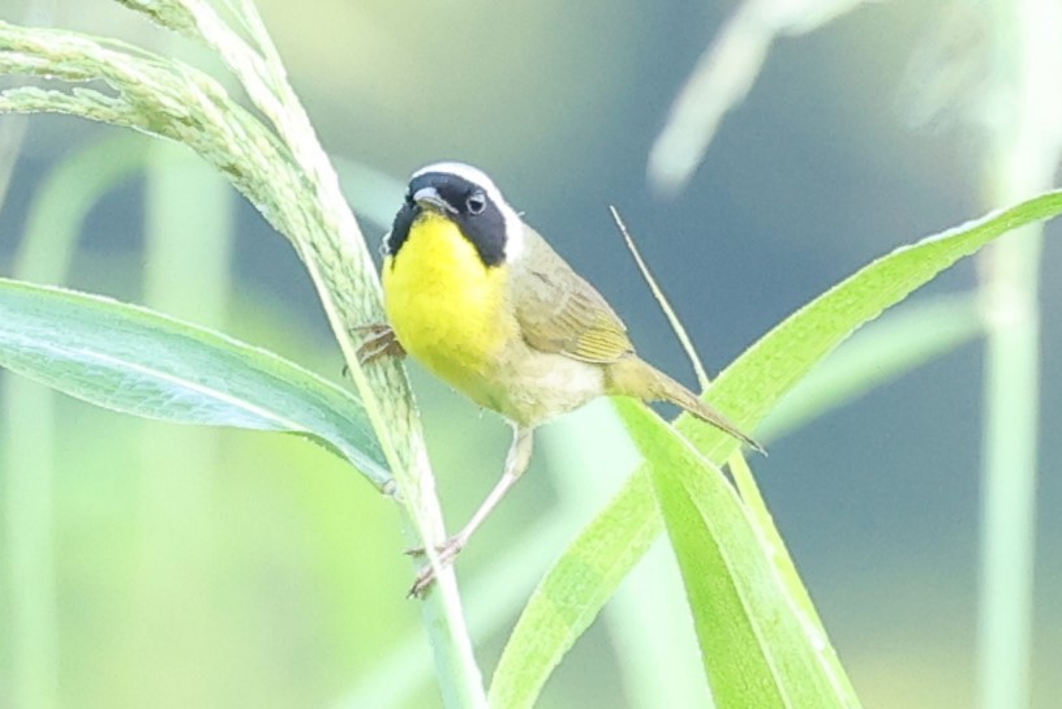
Q: In terms of depth, which comes first from the camera: the spot at pixel x=712, y=567 or the bird perched on stem at x=504, y=319?
A: The spot at pixel x=712, y=567, by the look of it.
Q: Estimate the distance between the camera and the spot at pixel x=321, y=399. No need to be exact.
A: 16 inches, roughly.
Q: how far apart the bird perched on stem at x=504, y=319 and the spot at pixel x=712, y=567
No need to be exact.
A: Approximately 7 inches.
Q: Between the spot at pixel x=636, y=596 and the spot at pixel x=335, y=495, which is at greater depth?
A: That would be the spot at pixel x=335, y=495.
Q: how far away is the spot at pixel x=321, y=399 from the spot at pixel x=335, y=495
No need to be exact.
A: It's about 13 inches.
